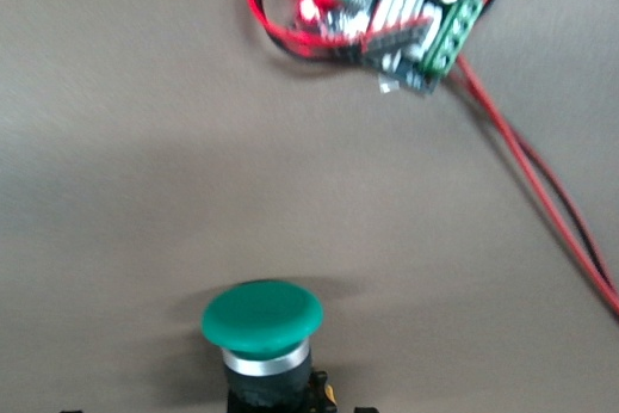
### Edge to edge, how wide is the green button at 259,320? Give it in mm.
about 38 mm

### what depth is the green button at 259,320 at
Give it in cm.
about 14.4 cm

